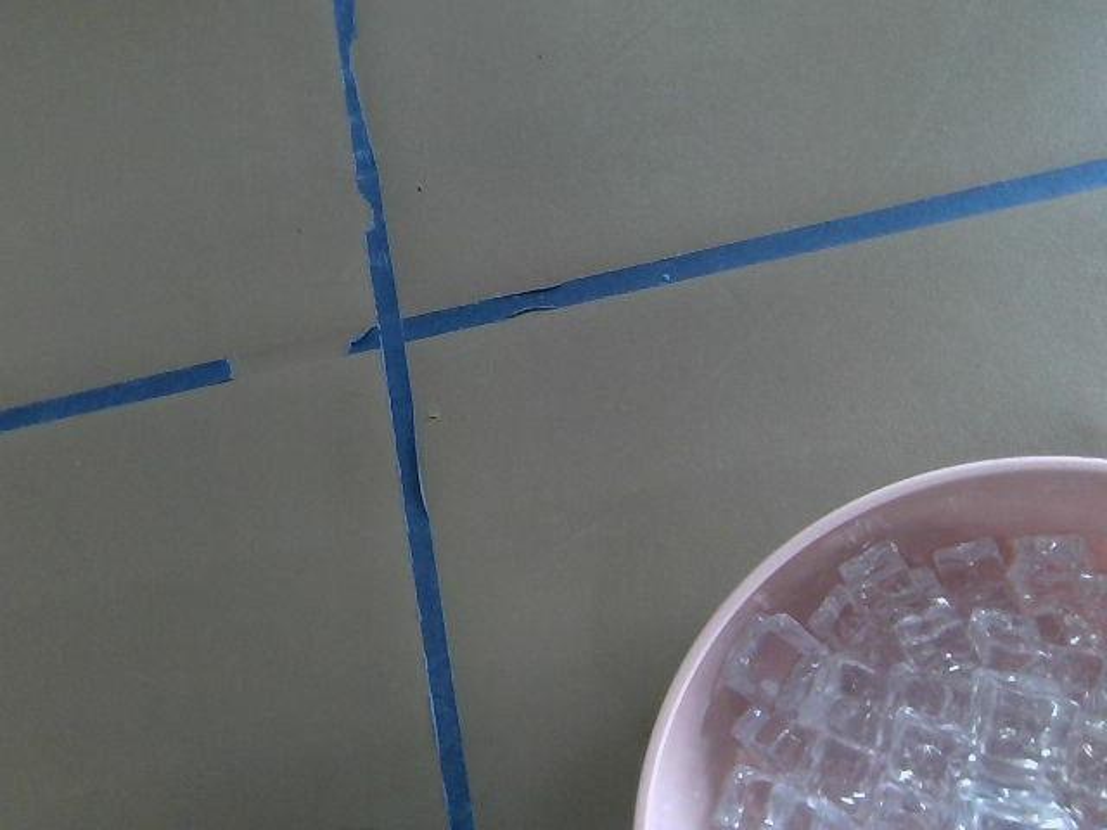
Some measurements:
Q1. the ice at (779, 656) how wide
A1. about 0.9 inches

